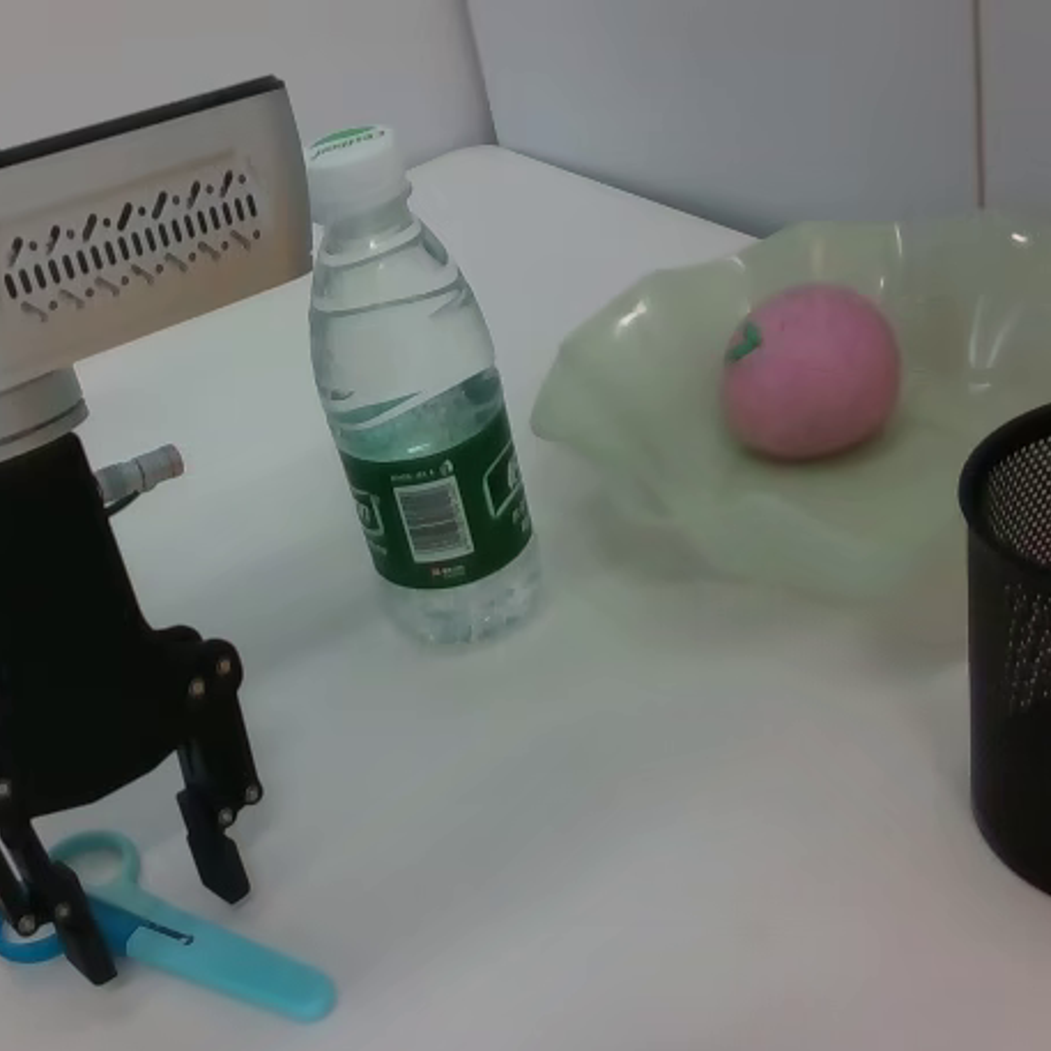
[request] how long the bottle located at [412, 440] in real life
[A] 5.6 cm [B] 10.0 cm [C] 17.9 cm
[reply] C
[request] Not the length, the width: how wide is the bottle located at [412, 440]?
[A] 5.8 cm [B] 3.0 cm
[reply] A
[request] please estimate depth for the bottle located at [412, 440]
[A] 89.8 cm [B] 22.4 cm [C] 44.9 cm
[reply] C
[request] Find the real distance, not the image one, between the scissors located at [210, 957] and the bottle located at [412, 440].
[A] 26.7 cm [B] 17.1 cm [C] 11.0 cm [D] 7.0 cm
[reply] B
